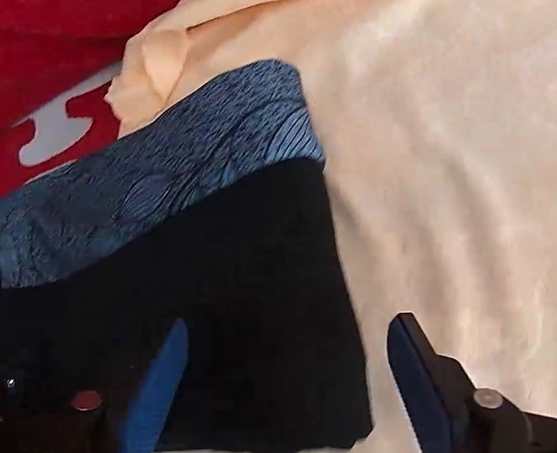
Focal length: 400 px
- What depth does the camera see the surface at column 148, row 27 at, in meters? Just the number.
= 0.22
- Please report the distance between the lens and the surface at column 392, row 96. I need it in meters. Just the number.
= 0.18
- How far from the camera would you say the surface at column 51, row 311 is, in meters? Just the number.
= 0.18
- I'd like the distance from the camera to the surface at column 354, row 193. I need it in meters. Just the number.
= 0.18
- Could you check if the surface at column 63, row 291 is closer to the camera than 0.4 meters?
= yep
